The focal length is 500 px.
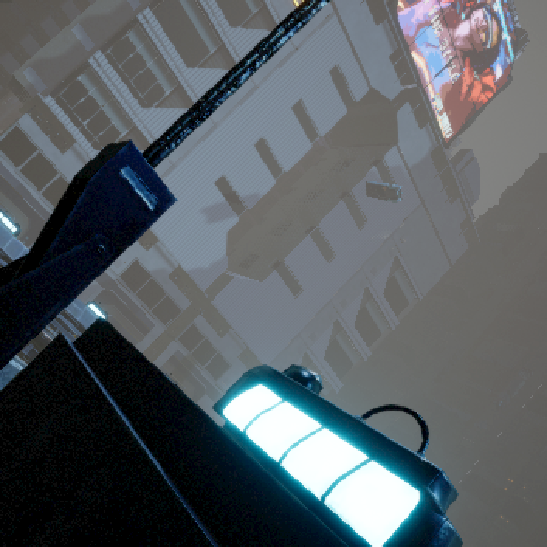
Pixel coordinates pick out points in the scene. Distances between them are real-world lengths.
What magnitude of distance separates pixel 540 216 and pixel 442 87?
30.1m

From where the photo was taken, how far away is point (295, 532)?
1848 millimetres

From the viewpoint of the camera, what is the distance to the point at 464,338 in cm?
7570

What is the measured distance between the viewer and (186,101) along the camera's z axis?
4992 cm

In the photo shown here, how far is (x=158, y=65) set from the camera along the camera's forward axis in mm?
47881

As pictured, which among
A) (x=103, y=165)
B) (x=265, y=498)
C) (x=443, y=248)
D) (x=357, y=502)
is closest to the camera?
(x=357, y=502)

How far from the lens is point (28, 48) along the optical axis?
53.1 meters

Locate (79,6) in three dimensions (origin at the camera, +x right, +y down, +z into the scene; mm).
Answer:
(-22074, -29559, 56681)

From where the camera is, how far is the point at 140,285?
4983cm

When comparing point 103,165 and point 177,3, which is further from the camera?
point 177,3

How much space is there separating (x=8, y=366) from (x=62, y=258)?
7.33m

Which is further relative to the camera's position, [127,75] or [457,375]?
[457,375]

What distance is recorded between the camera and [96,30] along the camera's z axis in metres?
46.4

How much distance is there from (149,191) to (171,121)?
158 ft

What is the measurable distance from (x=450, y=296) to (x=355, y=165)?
2604 centimetres

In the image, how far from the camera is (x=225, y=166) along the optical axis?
5300 centimetres

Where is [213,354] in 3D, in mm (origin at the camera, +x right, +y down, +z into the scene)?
(-7230, 9514, 56398)

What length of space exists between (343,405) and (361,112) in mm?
39949

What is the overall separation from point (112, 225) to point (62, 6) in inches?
2447

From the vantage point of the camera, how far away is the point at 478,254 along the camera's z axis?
81748 millimetres

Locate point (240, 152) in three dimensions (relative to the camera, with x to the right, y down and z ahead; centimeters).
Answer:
(-382, -1233, 5373)

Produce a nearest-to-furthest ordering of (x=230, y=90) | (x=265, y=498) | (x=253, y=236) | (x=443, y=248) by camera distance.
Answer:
(x=265, y=498) < (x=230, y=90) < (x=253, y=236) < (x=443, y=248)
